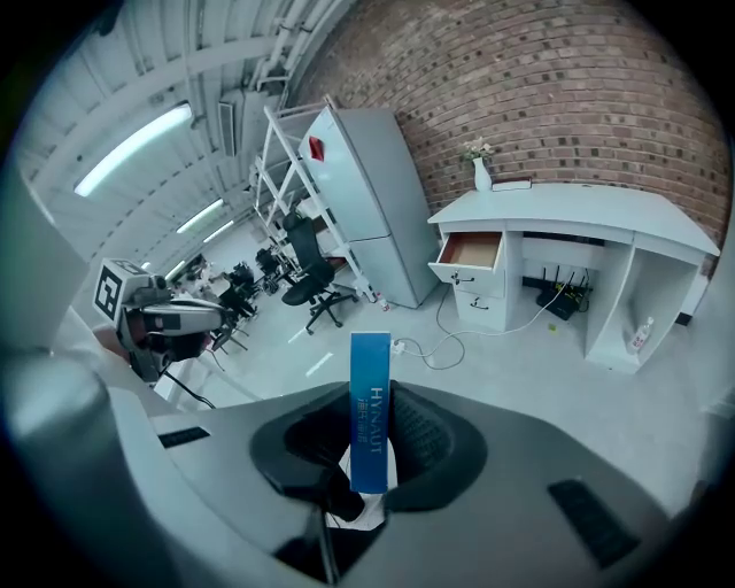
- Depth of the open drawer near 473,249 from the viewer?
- Depth: 88.0 cm.
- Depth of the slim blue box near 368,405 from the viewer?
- Depth: 9.5 cm.
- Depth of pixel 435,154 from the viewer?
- Depth: 111.2 cm.
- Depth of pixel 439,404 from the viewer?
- Depth: 7.3 cm.
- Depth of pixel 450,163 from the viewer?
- Depth: 108.6 cm.
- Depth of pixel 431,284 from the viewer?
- Depth: 162.1 cm.
